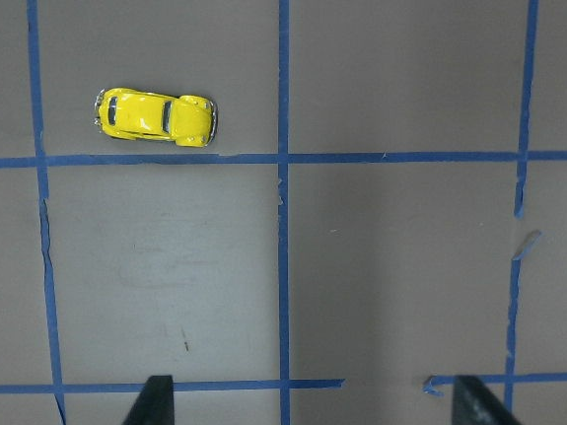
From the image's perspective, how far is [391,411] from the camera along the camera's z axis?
0.49 meters

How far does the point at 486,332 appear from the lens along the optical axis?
1.594 feet

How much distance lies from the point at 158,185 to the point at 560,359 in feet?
1.52

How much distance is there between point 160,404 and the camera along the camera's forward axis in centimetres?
12.8

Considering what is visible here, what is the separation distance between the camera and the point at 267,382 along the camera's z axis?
1.589 feet

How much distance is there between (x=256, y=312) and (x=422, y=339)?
17.8 centimetres

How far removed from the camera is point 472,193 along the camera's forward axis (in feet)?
1.53

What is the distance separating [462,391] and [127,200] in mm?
390

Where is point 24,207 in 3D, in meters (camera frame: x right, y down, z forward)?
(-0.261, -0.005, 0.455)

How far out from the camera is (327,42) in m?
0.45

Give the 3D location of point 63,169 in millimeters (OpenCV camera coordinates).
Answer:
(-219, -43, 452)

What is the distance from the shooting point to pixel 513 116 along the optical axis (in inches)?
18.12

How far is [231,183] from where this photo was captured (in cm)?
46.0

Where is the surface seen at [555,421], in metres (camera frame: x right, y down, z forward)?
(0.299, 0.230, 0.501)

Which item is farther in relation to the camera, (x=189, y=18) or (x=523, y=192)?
(x=523, y=192)

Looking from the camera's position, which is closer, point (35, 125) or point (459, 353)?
point (35, 125)

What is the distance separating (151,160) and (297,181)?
14.7 centimetres

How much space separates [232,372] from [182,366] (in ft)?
0.17

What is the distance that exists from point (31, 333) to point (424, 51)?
491 mm

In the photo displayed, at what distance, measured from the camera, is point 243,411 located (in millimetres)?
488
